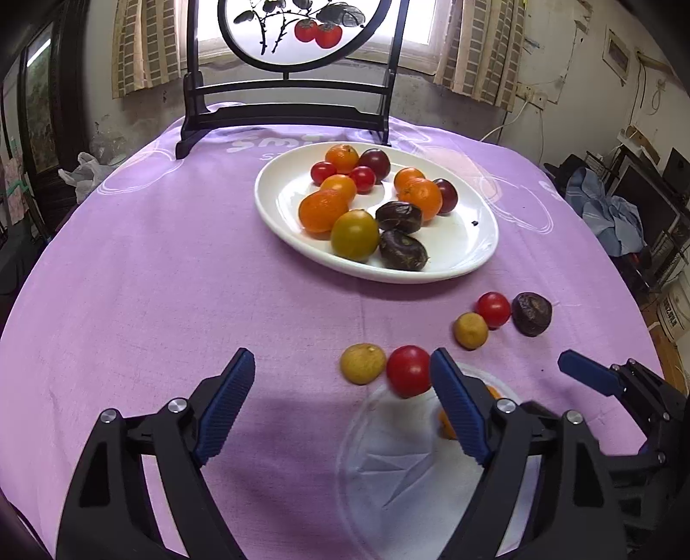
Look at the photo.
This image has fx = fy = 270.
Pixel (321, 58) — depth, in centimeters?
Close to 28.9cm.
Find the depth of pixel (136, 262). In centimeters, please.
It's about 19.4cm away.
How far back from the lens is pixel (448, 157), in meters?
I'd say 0.400m.
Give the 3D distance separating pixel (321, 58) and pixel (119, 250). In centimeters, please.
37.2cm or so.
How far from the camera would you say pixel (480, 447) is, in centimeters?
The camera is 6.0cm from pixel (480, 447).
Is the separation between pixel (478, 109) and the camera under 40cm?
No
